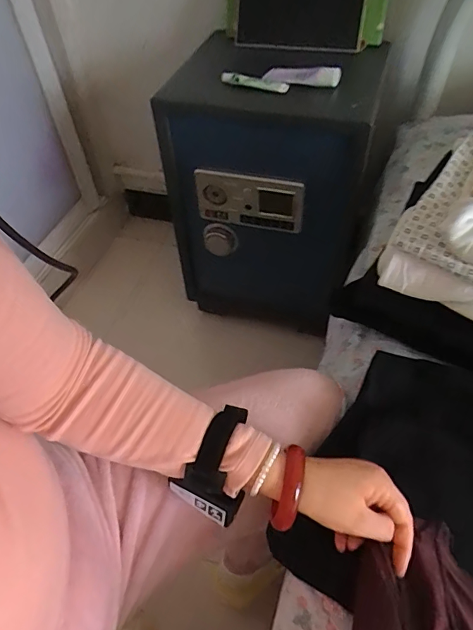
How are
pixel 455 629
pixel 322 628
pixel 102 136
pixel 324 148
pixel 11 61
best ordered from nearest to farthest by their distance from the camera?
1. pixel 455 629
2. pixel 322 628
3. pixel 324 148
4. pixel 11 61
5. pixel 102 136

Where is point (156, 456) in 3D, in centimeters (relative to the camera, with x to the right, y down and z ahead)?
(-6.8, 12.0, 38.1)

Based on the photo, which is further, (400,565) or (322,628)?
(322,628)

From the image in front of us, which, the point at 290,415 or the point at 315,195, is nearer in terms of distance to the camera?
the point at 290,415

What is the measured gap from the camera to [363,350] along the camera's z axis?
594mm

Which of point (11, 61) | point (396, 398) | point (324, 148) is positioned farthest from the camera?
point (11, 61)

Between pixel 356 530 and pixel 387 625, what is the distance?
2.77 inches

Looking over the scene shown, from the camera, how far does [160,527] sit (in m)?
0.476

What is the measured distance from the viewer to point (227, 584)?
2.667ft

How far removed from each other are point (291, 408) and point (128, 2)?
101.3 centimetres

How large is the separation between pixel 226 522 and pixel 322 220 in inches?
35.87

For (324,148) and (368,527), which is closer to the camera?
(368,527)

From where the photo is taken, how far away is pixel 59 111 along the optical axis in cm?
110.7

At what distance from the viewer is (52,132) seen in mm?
1121

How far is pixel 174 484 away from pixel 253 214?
580 millimetres

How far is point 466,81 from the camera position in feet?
3.483

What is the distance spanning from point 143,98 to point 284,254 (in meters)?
0.564

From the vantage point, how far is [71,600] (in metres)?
0.359

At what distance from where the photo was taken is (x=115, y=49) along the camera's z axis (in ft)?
3.556

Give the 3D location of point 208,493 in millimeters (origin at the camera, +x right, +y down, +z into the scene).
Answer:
(-26, 163, 408)

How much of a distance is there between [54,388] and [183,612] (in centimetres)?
64.5

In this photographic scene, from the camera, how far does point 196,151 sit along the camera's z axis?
0.858 m

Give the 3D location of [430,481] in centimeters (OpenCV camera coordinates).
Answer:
(18.2, 15.7, 42.2)
